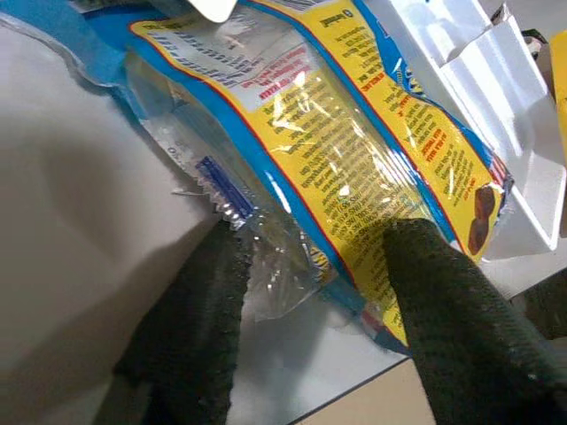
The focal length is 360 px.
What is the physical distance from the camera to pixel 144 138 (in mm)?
99

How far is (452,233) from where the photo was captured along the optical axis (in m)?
0.112

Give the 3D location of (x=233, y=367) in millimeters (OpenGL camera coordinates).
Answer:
(-12, -34, -81)

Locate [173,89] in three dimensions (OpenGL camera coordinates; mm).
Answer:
(-27, 29, -87)

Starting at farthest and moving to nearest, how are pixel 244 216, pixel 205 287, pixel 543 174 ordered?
pixel 543 174, pixel 244 216, pixel 205 287

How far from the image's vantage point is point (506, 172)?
0.449ft

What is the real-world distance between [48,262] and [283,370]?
2.54 inches

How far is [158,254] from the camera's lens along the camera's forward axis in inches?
3.63

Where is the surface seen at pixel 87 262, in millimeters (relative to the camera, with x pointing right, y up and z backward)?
(-45, -11, -82)

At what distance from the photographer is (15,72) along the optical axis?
3.27 inches

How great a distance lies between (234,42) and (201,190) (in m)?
0.041

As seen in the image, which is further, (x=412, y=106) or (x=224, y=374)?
(x=412, y=106)

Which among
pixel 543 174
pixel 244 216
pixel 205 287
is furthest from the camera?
pixel 543 174

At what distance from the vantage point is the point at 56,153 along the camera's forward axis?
84 millimetres

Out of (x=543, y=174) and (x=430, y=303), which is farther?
(x=543, y=174)

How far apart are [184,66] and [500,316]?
8.5 centimetres

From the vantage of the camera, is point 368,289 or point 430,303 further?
point 368,289

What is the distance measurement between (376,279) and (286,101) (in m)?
0.052

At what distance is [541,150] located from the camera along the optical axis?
20.5 centimetres

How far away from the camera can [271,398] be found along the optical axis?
9.8 centimetres

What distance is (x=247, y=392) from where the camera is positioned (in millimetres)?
93

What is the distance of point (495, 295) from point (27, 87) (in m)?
0.109
